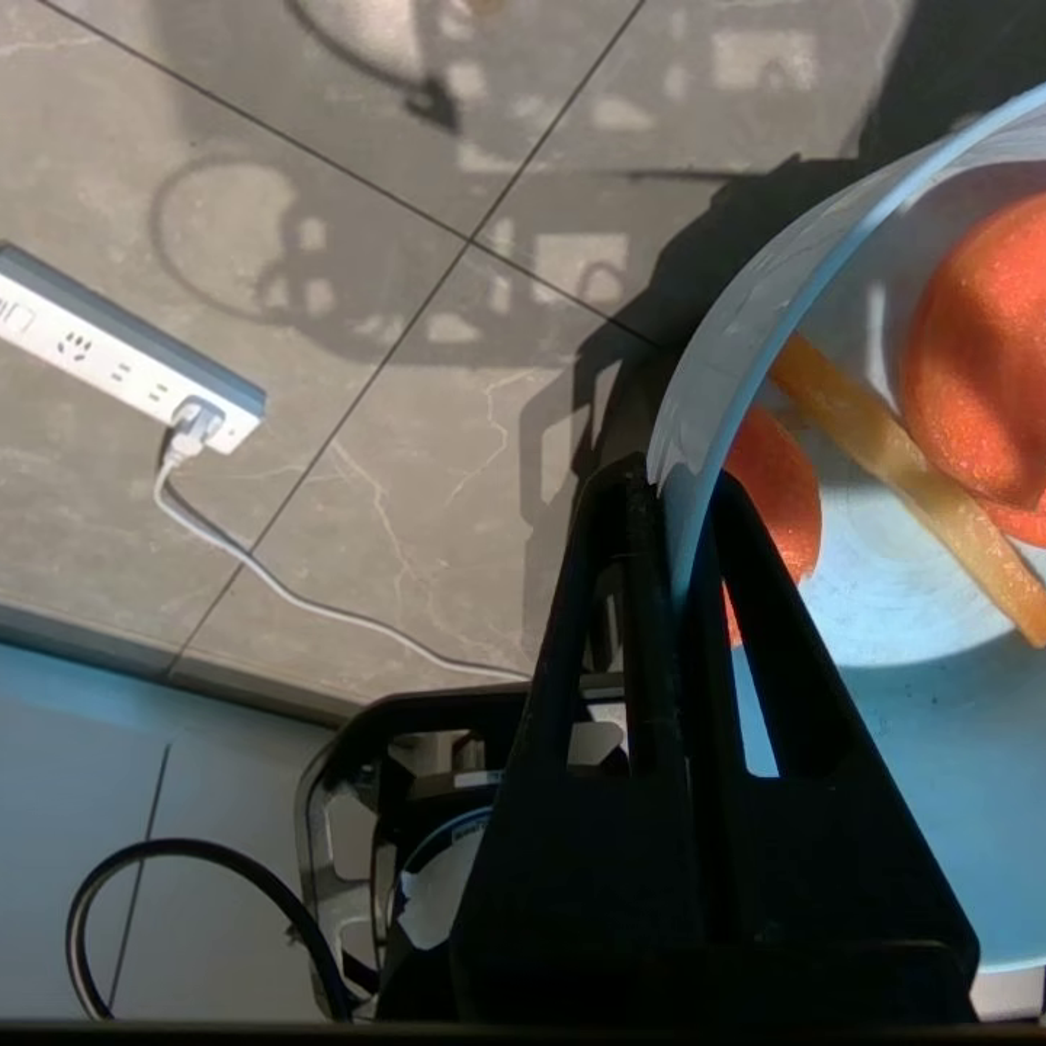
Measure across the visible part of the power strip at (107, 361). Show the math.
True size: about 6.3 cm
Opposite edges: (94, 387), (132, 315)
Apparent size = sqrt((132 - 94)^2 + (387 - 315)^2) = 81 px
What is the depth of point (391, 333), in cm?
74.2
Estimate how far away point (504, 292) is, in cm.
72.1
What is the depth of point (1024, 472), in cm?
13.5
